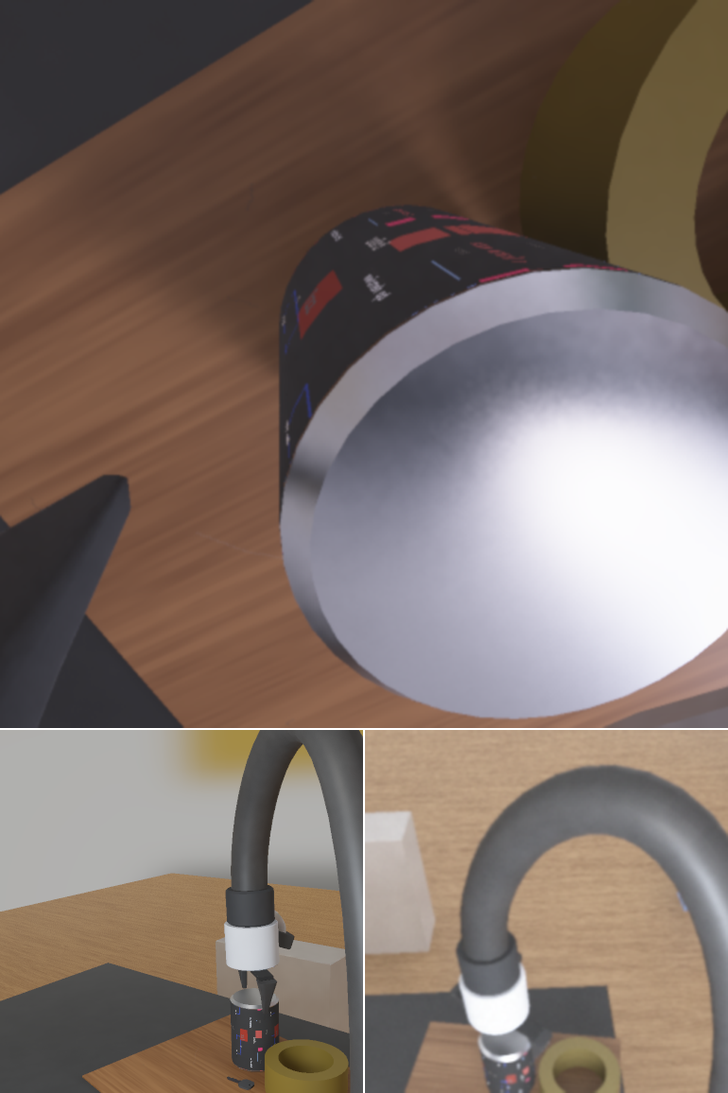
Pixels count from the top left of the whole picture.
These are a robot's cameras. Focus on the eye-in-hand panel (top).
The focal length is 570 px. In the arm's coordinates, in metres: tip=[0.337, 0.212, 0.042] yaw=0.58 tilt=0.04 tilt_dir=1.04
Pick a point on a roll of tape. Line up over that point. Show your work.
Roll of tape: pixel (658, 132)
Where the gripper would land: (380, 323)
Offset right in the image ≈ 0.047 m
Offset up in the image ≈ 0.054 m
Image right, in the arm's axes = (cos(yaw), sin(yaw)) = (cos(0.58), sin(0.58)) = (0.836, 0.548)
Image up, in the arm's axes = (-sin(yaw), cos(yaw)) = (-0.548, 0.836)
Move = offset right · image right + offset up · image up = 0.047 · (0.836, 0.548) + 0.054 · (-0.548, 0.836) = (0.010, 0.071) m
Target = tip + move = (0.337, 0.212) + (0.010, 0.071) = (0.347, 0.283) m
Length of the move = √(0.010² + 0.071²) = 0.072 m
Already lined up (within 0.02 m)? 0.072 ≥ 0.02, so no
